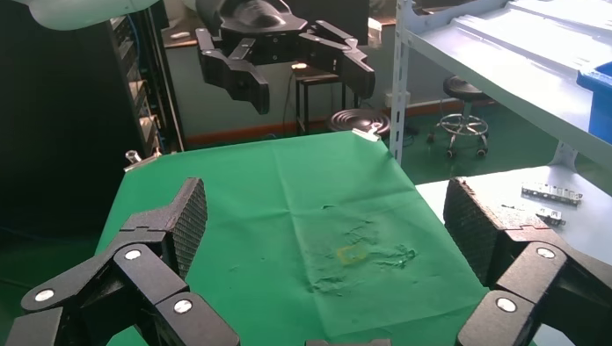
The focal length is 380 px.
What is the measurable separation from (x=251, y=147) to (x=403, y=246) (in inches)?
19.47

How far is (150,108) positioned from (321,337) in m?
2.353

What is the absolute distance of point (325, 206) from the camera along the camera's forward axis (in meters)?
0.803

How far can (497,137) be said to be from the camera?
3.147m

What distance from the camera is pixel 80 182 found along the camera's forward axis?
196.4 centimetres

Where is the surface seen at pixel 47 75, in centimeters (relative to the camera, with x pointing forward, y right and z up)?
(167.3, -114.6, 43.0)

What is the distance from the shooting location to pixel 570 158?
1.086 metres

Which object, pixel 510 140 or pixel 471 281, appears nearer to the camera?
pixel 471 281

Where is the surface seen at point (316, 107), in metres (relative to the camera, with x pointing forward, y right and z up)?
(3.115, 0.089, 0.533)

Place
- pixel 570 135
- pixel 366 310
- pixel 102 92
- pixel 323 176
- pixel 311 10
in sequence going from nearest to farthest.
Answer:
pixel 570 135, pixel 366 310, pixel 323 176, pixel 102 92, pixel 311 10

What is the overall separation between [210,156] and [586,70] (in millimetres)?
813

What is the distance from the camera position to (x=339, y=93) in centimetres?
308.7

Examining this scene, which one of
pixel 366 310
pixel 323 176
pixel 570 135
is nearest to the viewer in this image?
pixel 570 135

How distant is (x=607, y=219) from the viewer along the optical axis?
87.0cm

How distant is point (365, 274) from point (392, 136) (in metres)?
0.415

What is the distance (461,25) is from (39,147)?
1936mm

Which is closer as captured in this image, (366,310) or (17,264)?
(366,310)

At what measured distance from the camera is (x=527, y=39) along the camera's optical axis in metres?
0.627

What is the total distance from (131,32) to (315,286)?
2.160 m

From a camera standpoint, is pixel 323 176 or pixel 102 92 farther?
pixel 102 92

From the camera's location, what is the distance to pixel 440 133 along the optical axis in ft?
10.641

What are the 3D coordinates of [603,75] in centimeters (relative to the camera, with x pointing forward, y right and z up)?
(34.7, 27.3, 9.0)

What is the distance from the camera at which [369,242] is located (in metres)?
0.708
